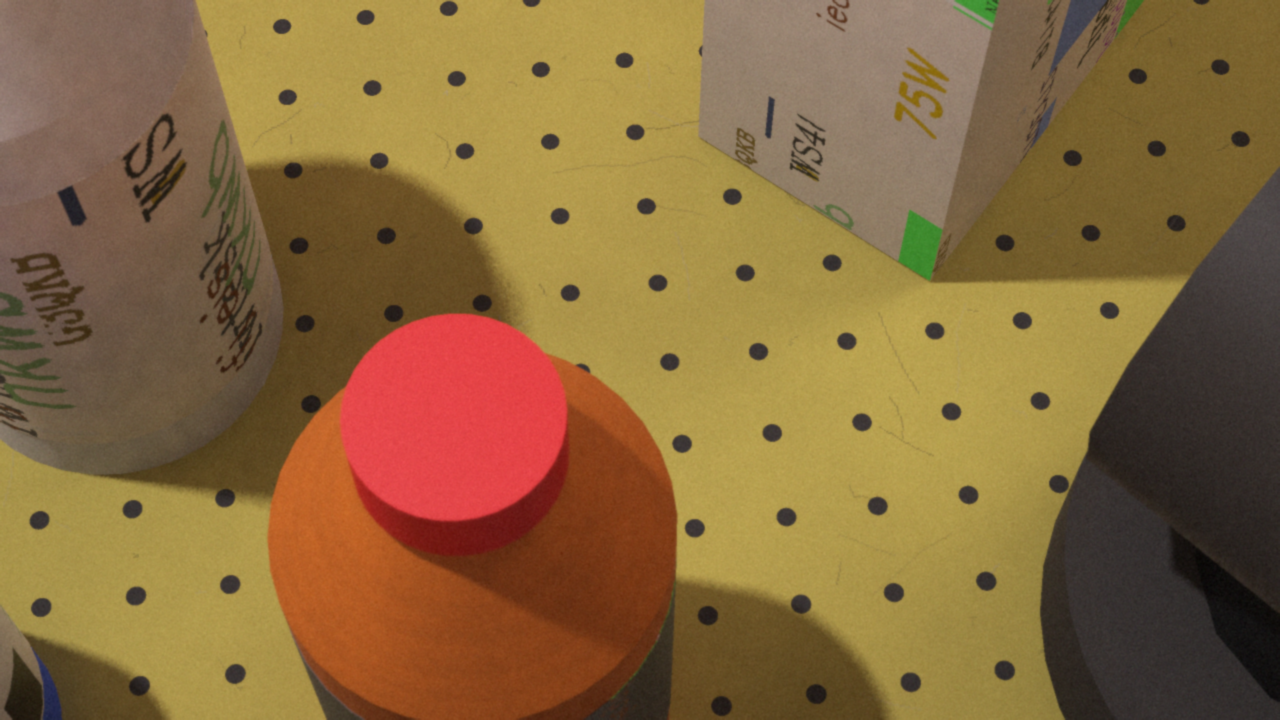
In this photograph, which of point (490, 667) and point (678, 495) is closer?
point (490, 667)

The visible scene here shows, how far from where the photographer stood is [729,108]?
46.1cm

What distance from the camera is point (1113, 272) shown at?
0.466 meters

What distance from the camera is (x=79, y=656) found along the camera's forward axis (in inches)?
16.98

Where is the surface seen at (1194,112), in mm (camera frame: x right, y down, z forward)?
(115, -51, 482)

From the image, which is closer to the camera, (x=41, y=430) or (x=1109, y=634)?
(x=1109, y=634)

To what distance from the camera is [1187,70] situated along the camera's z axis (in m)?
0.486

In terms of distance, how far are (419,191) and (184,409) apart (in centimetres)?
7.2

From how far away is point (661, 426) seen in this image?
1.481ft

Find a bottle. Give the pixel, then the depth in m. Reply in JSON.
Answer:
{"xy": [477, 537], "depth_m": 0.308}

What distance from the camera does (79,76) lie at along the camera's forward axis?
0.339 metres

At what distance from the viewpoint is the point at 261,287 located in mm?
436

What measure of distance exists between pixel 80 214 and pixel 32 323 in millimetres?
33

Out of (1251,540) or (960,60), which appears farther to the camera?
(960,60)

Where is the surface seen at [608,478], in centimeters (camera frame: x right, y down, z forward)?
(-0.4, 1.7, 33.1)

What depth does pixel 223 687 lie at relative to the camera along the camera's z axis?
429 millimetres

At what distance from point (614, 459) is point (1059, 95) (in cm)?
17.6

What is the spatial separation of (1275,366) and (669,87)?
190 millimetres
